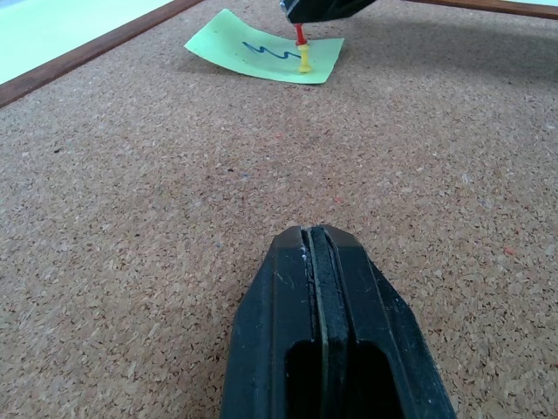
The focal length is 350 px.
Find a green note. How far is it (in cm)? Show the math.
Position in the image: (227, 43)
Endpoints: (197, 32), (333, 66)
Size in pixels = √((333 - 197)² + (66 - 32)²) = 140 px
Actual size ≈ 8.1 cm
Depth = focal length × actual size / size in pixels = 350 × 8.1 / 140 = 20.2 cm
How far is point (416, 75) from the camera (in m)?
0.18
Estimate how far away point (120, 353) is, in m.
0.09
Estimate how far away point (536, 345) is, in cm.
8.7
